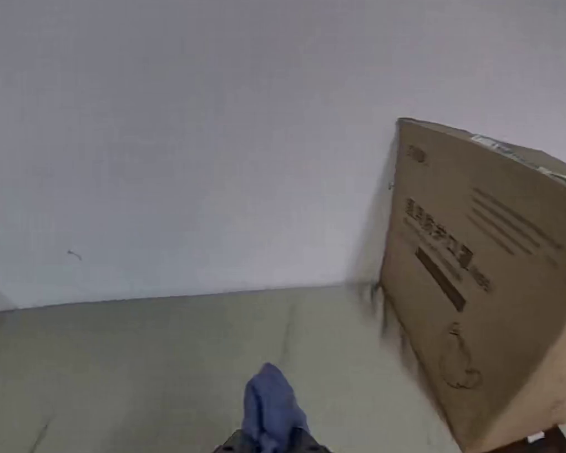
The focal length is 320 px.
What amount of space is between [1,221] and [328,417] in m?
1.076

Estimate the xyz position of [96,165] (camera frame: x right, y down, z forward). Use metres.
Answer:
(-0.480, -0.183, 0.735)

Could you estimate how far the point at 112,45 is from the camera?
62.5cm

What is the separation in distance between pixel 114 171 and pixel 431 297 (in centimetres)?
83.6

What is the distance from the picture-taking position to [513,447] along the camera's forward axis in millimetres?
416

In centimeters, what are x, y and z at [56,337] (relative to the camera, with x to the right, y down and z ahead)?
(-65.6, 28.3, 71.2)

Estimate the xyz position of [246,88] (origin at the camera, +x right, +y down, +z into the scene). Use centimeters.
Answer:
(-8.1, -33.4, 72.0)

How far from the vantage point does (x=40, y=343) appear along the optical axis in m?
0.683

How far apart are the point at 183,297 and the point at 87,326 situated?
306 millimetres

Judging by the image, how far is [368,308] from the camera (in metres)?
0.841

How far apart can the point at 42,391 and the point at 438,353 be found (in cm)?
93.6

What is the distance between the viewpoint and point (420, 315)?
0.691m

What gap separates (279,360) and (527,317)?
0.513 m

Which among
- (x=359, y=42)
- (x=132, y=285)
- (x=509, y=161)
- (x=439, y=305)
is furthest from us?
(x=132, y=285)

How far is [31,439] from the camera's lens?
411 millimetres

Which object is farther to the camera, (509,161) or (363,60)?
(363,60)

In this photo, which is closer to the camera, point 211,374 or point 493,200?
point 493,200

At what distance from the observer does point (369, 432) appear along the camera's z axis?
488 mm

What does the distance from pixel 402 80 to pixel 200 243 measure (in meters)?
0.698

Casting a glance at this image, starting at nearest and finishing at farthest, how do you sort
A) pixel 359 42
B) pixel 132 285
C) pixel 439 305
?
pixel 439 305, pixel 359 42, pixel 132 285

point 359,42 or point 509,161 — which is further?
point 359,42

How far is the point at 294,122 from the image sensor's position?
76.8 cm

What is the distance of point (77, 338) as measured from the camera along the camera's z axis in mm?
713
